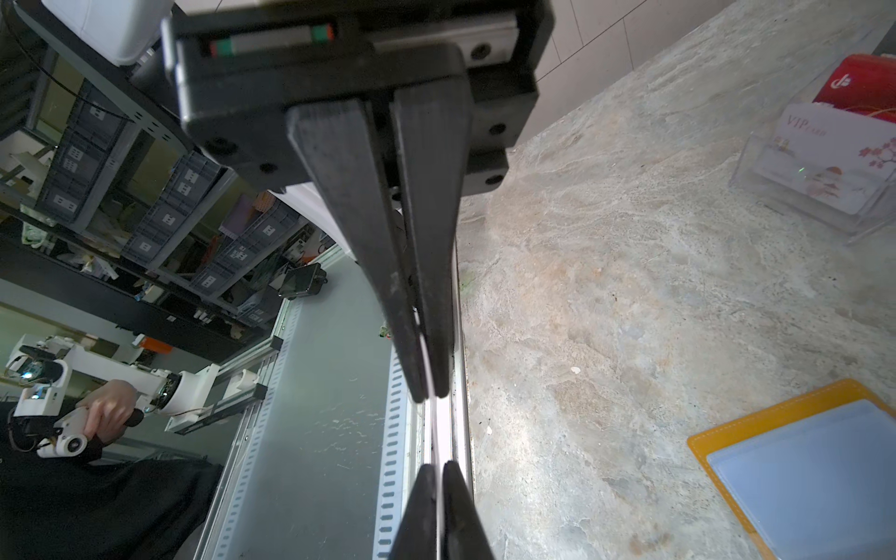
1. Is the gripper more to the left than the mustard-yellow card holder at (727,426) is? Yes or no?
yes
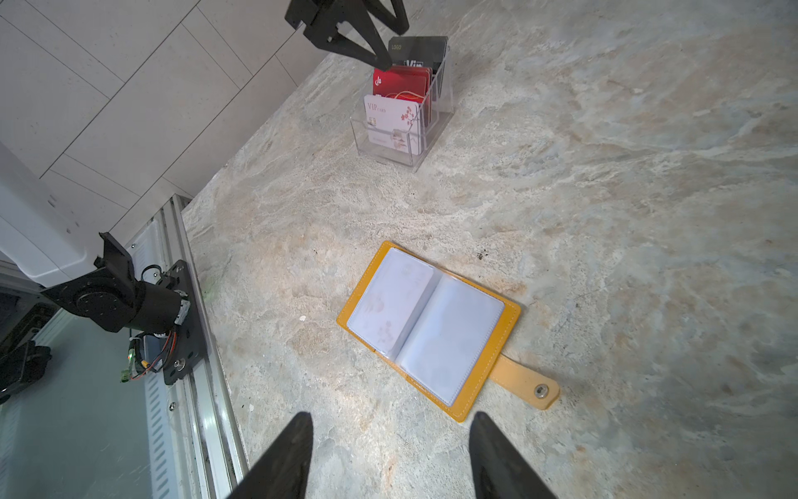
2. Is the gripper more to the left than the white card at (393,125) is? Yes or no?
yes
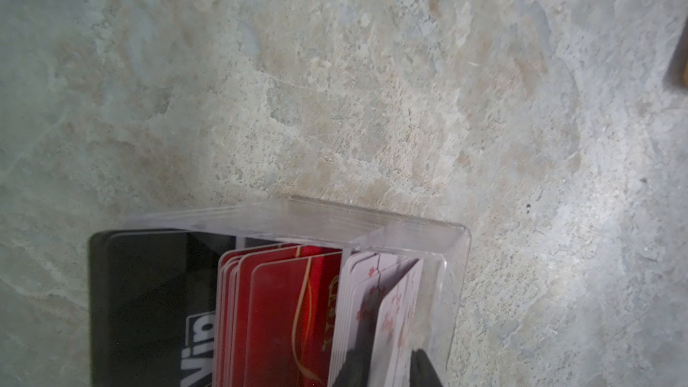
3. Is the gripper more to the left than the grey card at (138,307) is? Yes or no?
no
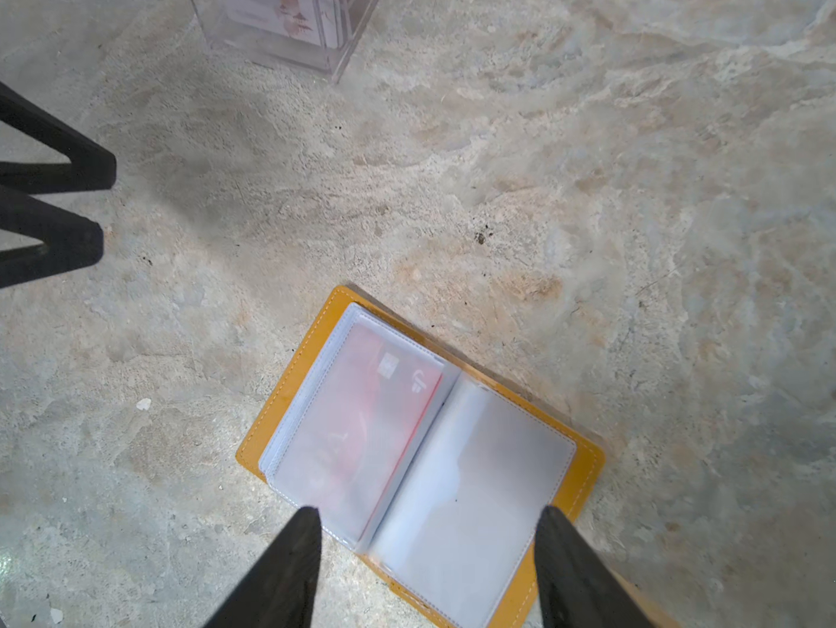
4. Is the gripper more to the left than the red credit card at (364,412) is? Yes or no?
no
